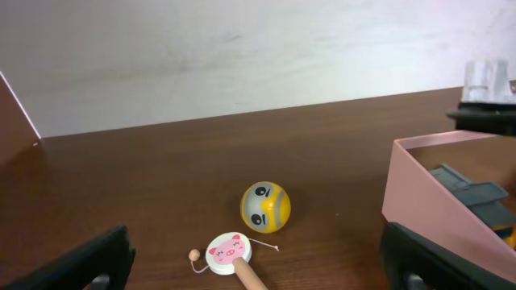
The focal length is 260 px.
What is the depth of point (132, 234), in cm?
33.6
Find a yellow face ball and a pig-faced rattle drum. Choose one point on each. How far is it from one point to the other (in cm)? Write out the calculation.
Yellow face ball: pixel (266, 200), depth ≈ 28.2 cm
Pig-faced rattle drum: pixel (228, 252), depth ≈ 28.1 cm
Difference across the image ≈ 6.9 cm
Depth difference = 28.2 - 28.1 = 0.1 cm
Total distance = sqrt(difference across the image^2 + depth difference^2) = sqrt(6.9^2 + 0.1^2) = 6.9 cm
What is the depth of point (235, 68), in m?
0.589
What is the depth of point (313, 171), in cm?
40.4
